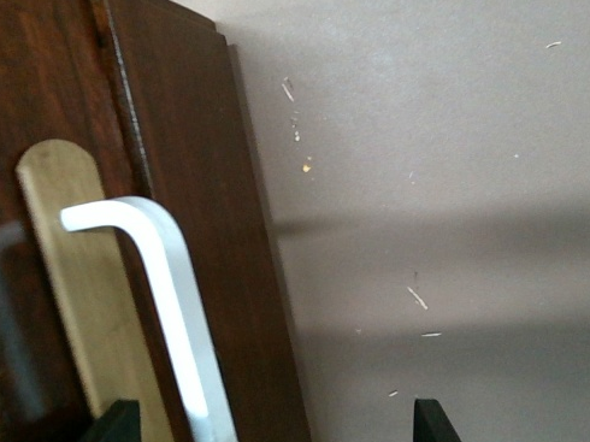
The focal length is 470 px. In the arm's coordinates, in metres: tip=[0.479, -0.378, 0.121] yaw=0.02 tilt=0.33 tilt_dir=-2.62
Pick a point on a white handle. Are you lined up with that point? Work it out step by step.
White handle: at (177, 314)
Going straight down, the gripper lands at: (350, 286)
Gap right in the image ≈ -0.022 m
Gap up in the image ≈ 0.044 m, ignoring height (the point only appears below the landing spot because of the viewpoint)
Image right, in the arm's axes = (cos(yaw), sin(yaw)) = (cos(0.02), sin(0.02)) = (1.000, 0.020)
Image up, in the arm's axes = (-sin(yaw), cos(yaw)) = (-0.020, 1.000)
Move = gap right × image right + gap up × image up = -0.022 × (1.000, 0.020) + 0.044 × (-0.020, 1.000) = (-0.023, 0.044) m
New position = tip + move = (0.479, -0.378) + (-0.023, 0.044) = (0.456, -0.334) m
Length of the move = √((-0.023)² + 0.044²) = 0.050 m
Lined up (within 0.02 m)? 0.050 ≥ 0.02, so no
